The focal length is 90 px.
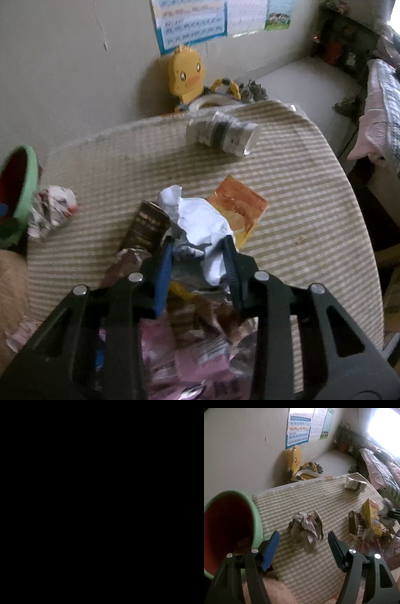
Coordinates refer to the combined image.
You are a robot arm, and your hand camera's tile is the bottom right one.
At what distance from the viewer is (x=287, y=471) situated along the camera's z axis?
0.82 meters

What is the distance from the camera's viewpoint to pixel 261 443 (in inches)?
15.40

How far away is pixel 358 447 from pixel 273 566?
8.862 feet

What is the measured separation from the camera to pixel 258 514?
0.19 meters

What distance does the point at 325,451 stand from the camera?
156.5 cm

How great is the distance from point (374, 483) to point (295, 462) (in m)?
0.64

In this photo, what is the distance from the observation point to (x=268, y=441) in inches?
16.56

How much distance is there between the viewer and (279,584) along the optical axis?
0.12 meters

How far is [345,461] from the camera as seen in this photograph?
5.334 feet

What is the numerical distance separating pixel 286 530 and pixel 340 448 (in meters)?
2.54

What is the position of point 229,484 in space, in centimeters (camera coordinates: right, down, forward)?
(-35.7, -11.1, 34.1)

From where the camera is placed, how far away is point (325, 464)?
1.33 m

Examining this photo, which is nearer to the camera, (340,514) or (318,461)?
(340,514)

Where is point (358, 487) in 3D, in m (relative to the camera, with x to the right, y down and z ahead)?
(0.207, -0.070, 0.287)

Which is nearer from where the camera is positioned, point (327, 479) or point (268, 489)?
point (268, 489)

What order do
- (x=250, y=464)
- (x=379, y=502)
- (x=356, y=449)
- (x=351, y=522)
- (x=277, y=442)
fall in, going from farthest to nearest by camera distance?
(x=356, y=449)
(x=277, y=442)
(x=250, y=464)
(x=379, y=502)
(x=351, y=522)

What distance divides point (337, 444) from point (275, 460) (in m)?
2.10
